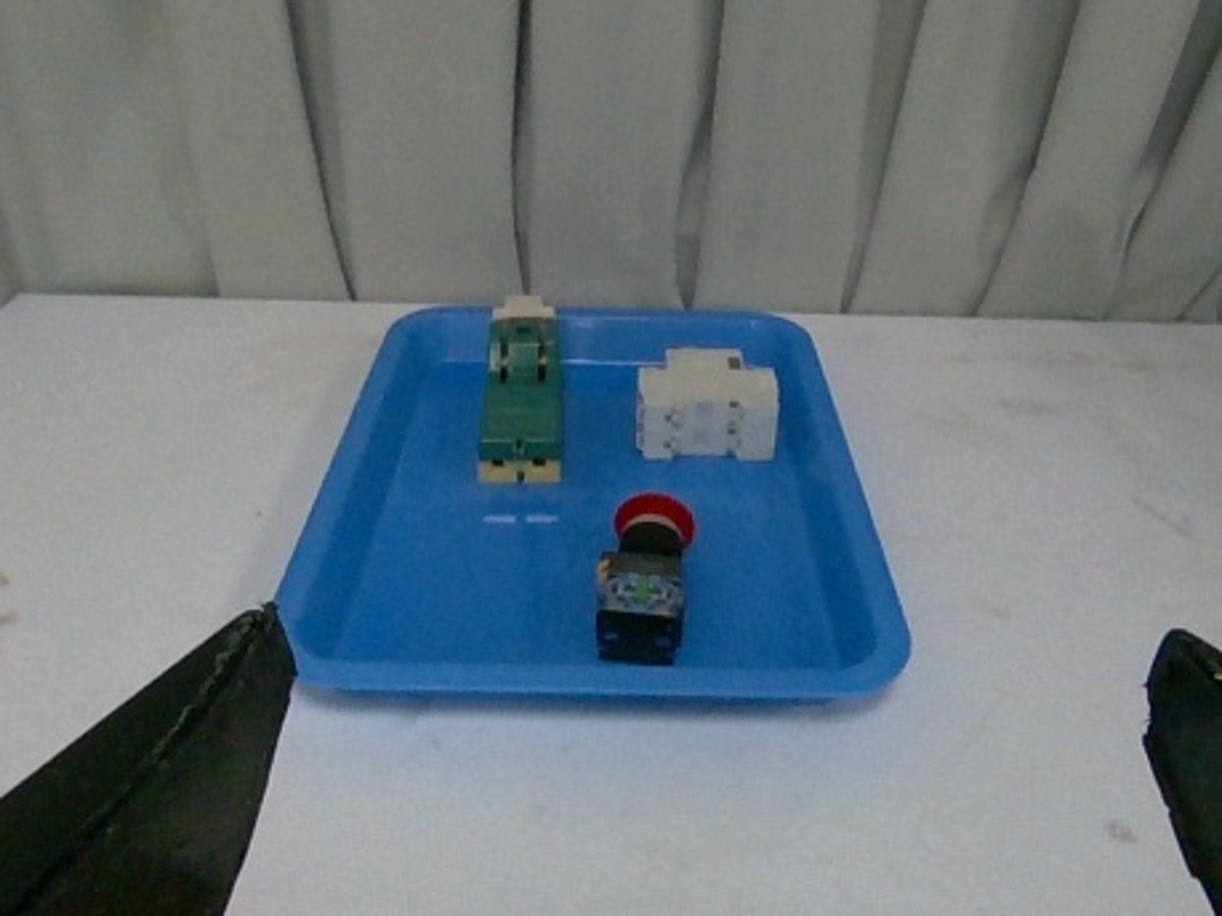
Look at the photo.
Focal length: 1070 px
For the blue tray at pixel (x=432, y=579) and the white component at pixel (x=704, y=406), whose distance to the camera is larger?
the white component
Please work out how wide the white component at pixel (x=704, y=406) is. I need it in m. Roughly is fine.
approx. 0.08 m
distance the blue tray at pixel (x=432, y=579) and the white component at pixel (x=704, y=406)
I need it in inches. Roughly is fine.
approx. 7 in
